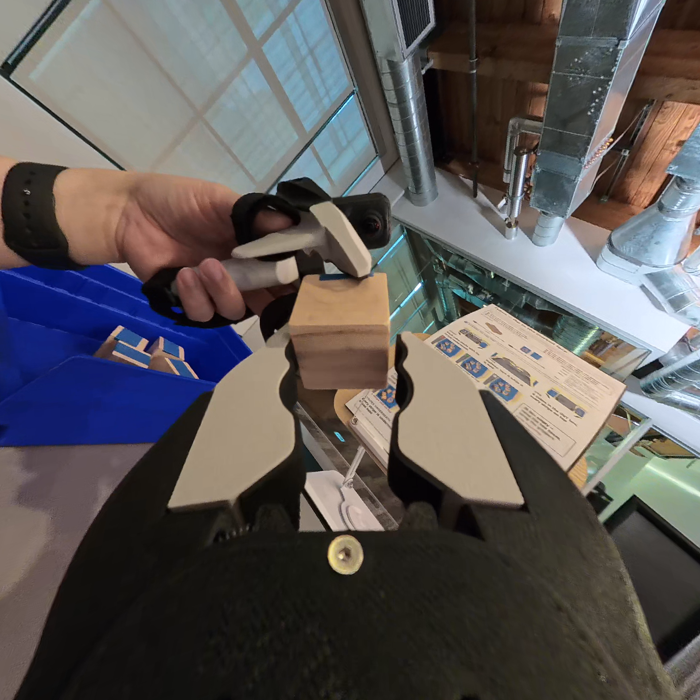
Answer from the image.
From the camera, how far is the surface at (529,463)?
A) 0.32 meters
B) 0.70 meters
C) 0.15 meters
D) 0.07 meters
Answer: D
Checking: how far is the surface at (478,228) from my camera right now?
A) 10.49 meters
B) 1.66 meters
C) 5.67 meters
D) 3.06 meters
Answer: D
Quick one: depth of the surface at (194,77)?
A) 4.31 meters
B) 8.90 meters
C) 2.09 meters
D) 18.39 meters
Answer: C
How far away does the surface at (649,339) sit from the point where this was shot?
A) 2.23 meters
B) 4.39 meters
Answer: A
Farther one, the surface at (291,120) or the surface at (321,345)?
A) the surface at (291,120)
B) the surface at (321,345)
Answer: A
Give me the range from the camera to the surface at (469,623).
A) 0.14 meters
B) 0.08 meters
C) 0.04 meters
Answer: C
